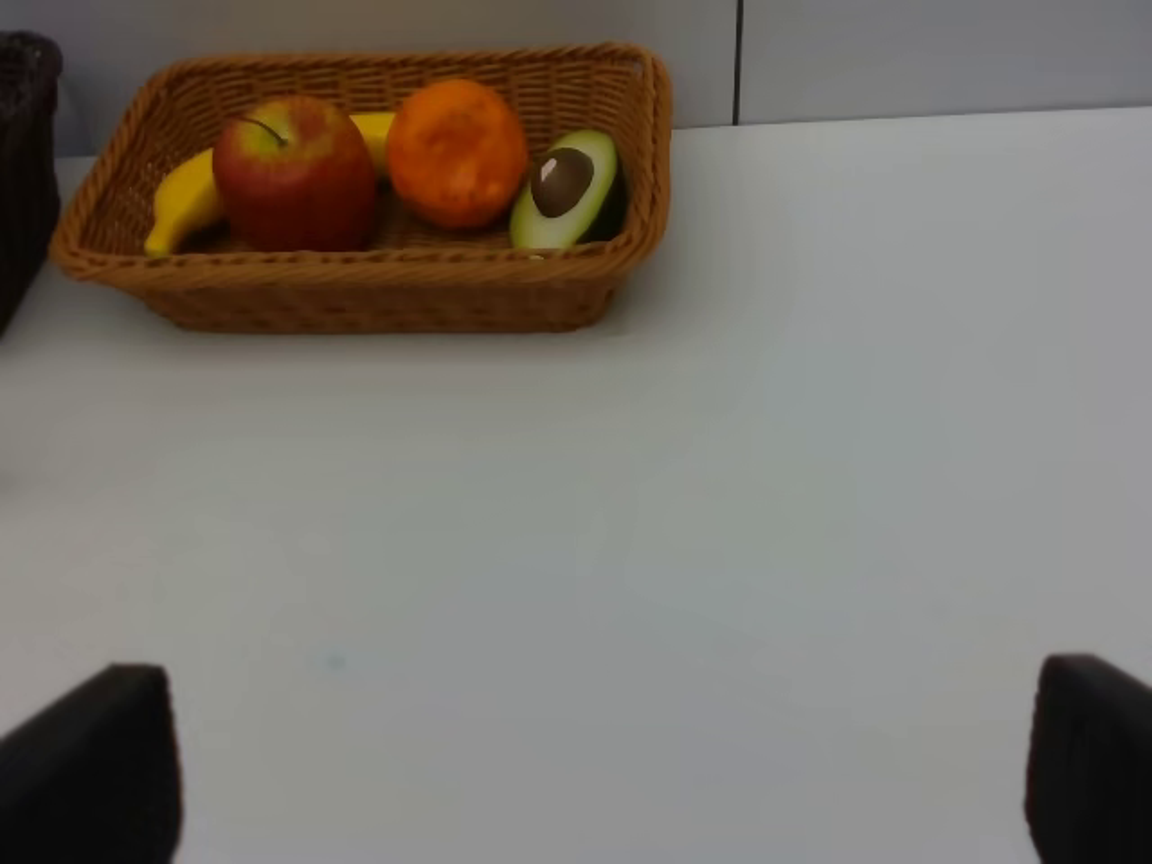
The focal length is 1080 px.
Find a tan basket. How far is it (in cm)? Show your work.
Location: (362, 297)
Endpoints: (77, 192), (669, 187)
Apparent size = √((669 - 77)² + (192 - 187)²) = 592 px
Real size ≈ 29.3 cm
Depth = focal length · real size / apparent size = 1080 · 29.3 / 592 = 53.5 cm
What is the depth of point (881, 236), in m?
0.58
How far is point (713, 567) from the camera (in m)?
0.45
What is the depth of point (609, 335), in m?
0.55
